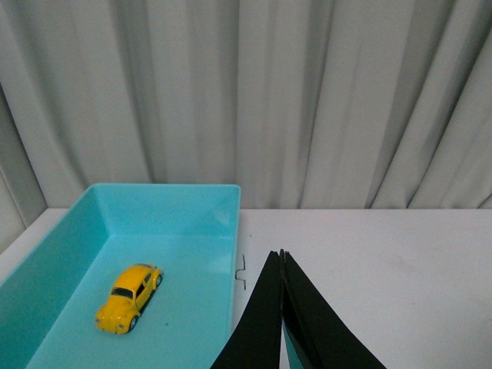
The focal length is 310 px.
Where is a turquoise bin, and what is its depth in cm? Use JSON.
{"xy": [74, 288], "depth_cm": 42.6}
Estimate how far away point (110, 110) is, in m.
0.476
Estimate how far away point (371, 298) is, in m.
0.434
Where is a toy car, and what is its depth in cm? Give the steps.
Pixel: (117, 317)
Edge pixels: (108, 331), (148, 263)
Size in the image = sqrt((148 - 108)^2 + (331 - 263)^2) = 79 px
True size: about 9.5 cm
Depth = focal length * true size / size in the image = 310 * 9.5 / 79 = 37.3 cm
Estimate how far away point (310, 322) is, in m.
0.068
